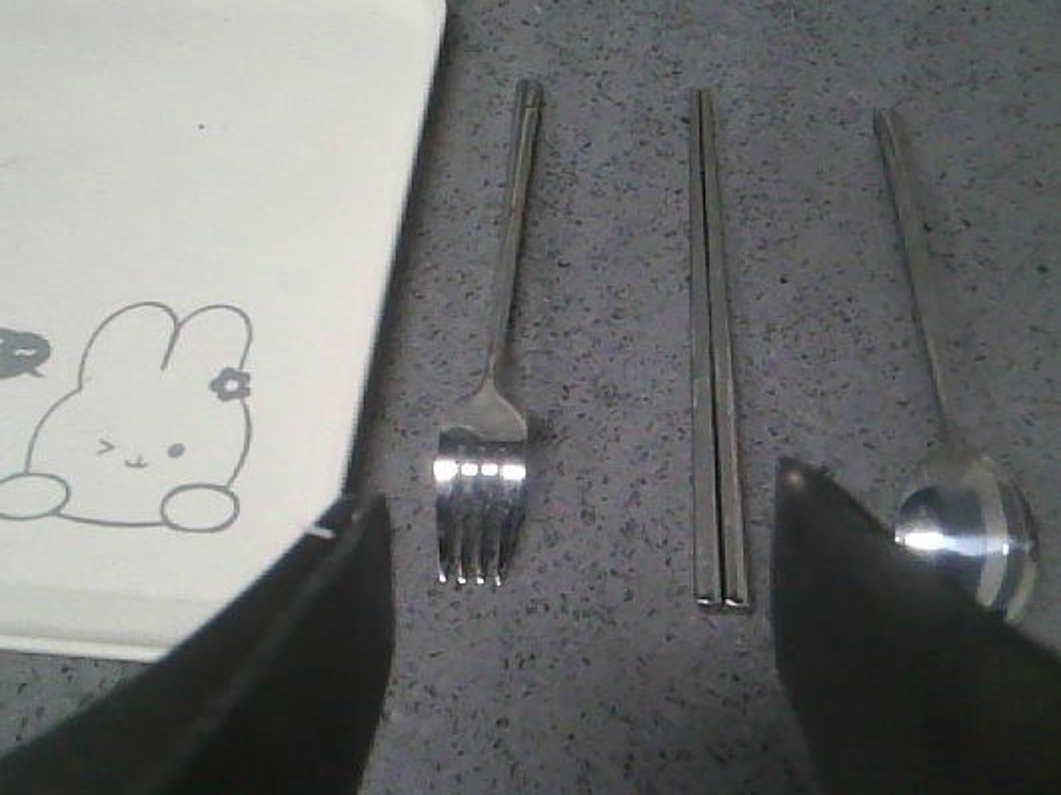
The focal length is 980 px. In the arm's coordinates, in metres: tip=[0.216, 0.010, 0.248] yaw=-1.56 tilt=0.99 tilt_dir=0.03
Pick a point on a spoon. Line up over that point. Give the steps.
Spoon: at (964, 520)
Where the gripper would land: (613, 789)
Offset right in the image ~ 0.097 m
Offset up in the image ~ 0.064 m
Image right, in the arm's axes = (cos(yaw), sin(yaw)) = (cos(-1.56), sin(-1.56)) = (0.011, -1.000)
Image up, in the arm's axes = (-sin(yaw), cos(yaw)) = (1.000, 0.011)
Move = offset right * image right + offset up * image up = 0.097 * (0.011, -1.000) + 0.064 * (1.000, 0.011) = (0.065, -0.096) m
Target = tip + move = (0.216, 0.010) + (0.065, -0.096) = (0.281, -0.086) m
Distance to move = sqrt(0.065**2 + (-0.096)**2) = 0.116 m
Lined up before moving (within 0.02 m)? 0.116 >= 0.02, so no
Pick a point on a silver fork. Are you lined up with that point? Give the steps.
Silver fork: at (480, 466)
Where the gripper would land: (613, 789)
Offset right in the image ~ -0.034 m
Offset up in the image ~ 0.080 m
Image right, in the arm's axes = (cos(yaw), sin(yaw)) = (cos(-1.56), sin(-1.56)) = (0.011, -1.000)
Image up, in the arm's axes = (-sin(yaw), cos(yaw)) = (1.000, 0.011)
Move = offset right * image right + offset up * image up = -0.034 * (0.011, -1.000) + 0.080 * (1.000, 0.011) = (0.080, 0.035) m
Target = tip + move = (0.216, 0.010) + (0.080, 0.035) = (0.296, 0.045) m
Distance to move = sqrt(0.080**2 + 0.035**2) = 0.087 m
Lined up (within 0.02 m)? 0.087 >= 0.02, so no
